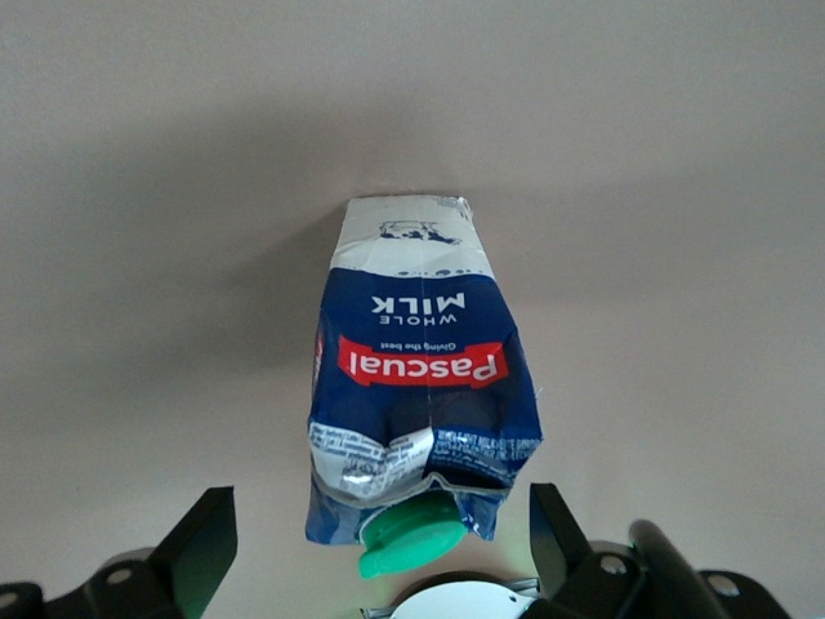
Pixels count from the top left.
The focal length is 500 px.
* **the green cap range from camera:** 14.4 centimeters
* **gripper opening for the green cap:** 3.2 centimeters
